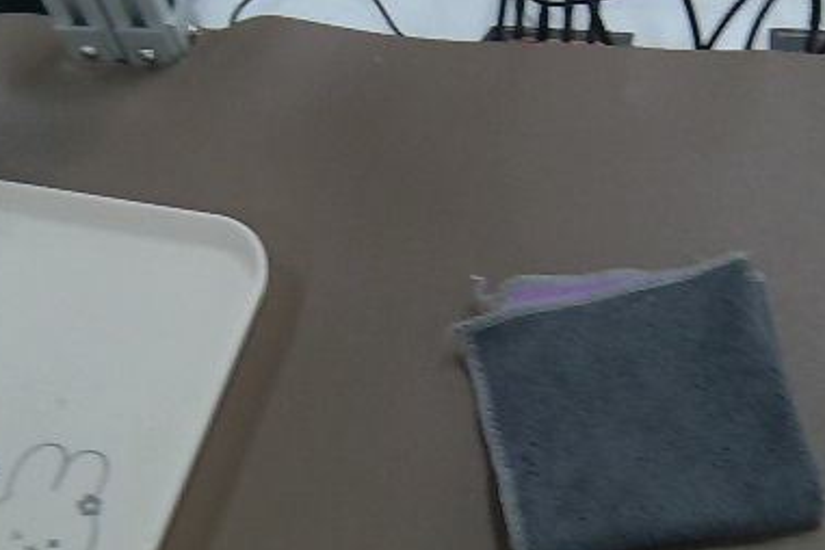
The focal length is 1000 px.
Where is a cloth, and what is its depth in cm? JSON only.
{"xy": [633, 397], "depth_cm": 40.9}
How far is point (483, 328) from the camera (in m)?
0.428
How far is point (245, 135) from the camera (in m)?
0.503
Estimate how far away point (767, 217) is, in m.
0.452
